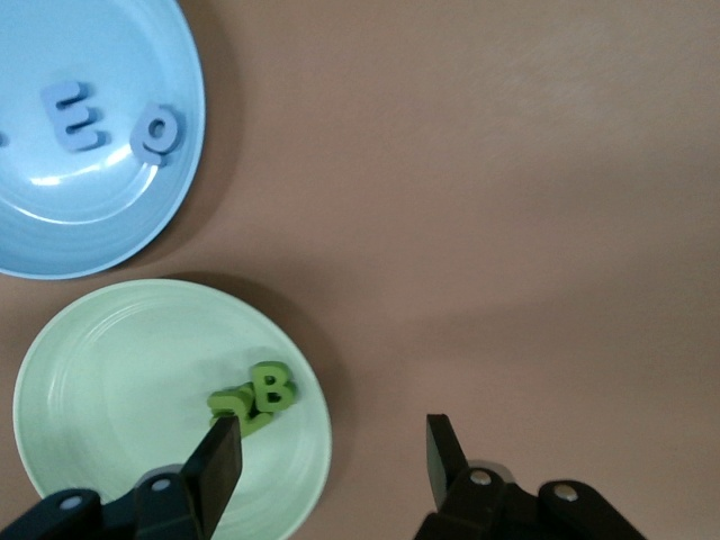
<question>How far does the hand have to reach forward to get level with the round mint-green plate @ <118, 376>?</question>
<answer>119 mm</answer>
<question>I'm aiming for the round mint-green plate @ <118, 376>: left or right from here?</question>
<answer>left</answer>
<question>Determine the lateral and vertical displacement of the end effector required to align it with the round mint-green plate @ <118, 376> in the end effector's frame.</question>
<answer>148 mm left, 23 mm down</answer>
